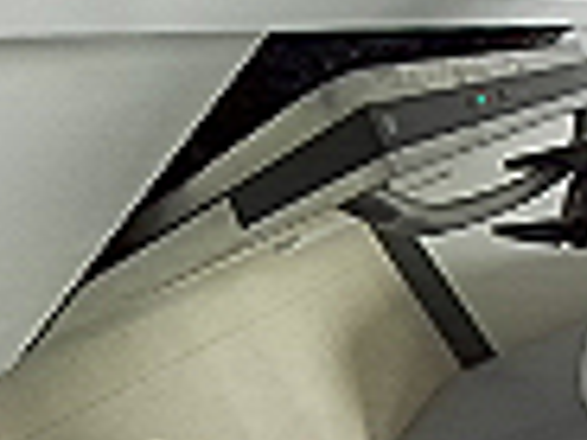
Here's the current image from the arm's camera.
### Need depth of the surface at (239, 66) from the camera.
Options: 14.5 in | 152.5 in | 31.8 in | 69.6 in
14.5 in

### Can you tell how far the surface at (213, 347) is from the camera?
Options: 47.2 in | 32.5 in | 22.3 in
47.2 in

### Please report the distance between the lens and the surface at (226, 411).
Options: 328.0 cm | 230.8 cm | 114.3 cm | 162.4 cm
114.3 cm

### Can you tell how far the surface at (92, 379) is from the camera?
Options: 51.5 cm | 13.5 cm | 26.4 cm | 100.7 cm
100.7 cm

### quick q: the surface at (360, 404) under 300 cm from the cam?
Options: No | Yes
Yes

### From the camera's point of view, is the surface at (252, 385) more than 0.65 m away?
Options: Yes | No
Yes

